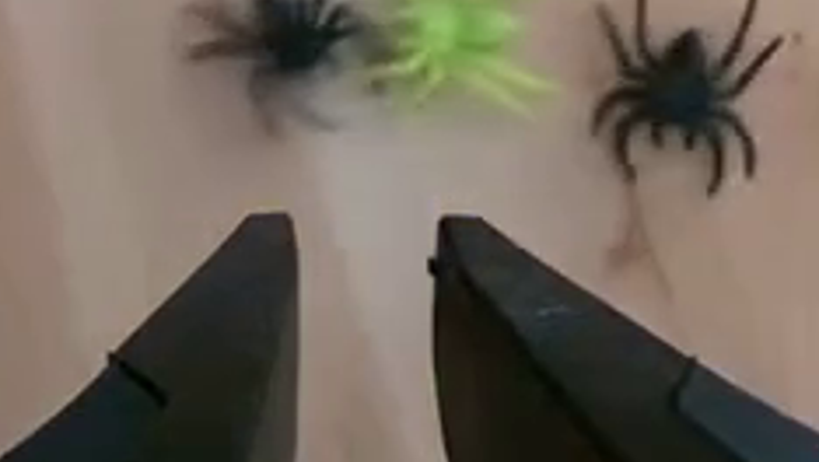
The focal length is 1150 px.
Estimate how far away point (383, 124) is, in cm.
18.2
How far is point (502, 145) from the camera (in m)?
0.179
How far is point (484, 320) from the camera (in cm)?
8.9
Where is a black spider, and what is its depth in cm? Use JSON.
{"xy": [680, 89], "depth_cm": 17.7}
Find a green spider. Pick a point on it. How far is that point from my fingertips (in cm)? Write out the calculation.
Where the fingertips would meet: at (393, 290), depth ~ 10.9 cm
Green spider: at (446, 19), depth ~ 18.3 cm
Ahead = object depth - fingertip depth = 18.3 - 10.9 = 7.4 cm
Right of the fingertips ~ 1.6 cm
Down from the fingertips ~ -3.1 cm
Distance = sqrt(ahead**2 + right**2 + down**2) = sqrt(7.4**2 + 1.6**2 + (-3.1)**2) = 8.2 cm
